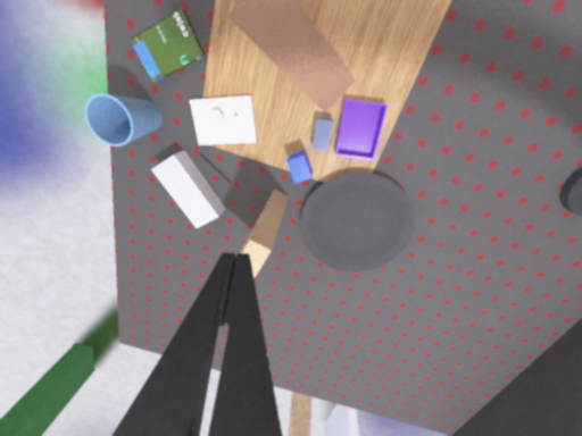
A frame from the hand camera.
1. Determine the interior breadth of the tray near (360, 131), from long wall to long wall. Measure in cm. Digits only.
5.8
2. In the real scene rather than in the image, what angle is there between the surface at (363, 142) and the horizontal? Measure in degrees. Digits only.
0
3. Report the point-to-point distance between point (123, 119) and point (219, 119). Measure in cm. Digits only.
16.0
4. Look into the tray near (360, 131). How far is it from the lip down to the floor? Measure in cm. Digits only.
1.7
